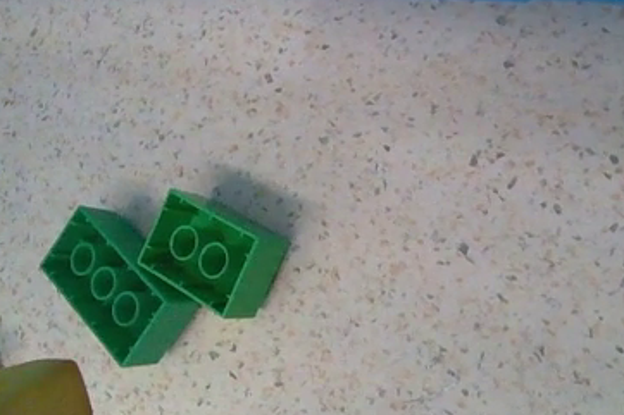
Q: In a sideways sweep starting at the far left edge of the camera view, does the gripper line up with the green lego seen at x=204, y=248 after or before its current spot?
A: Before.
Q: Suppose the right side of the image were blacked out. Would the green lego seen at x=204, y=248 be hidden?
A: No.
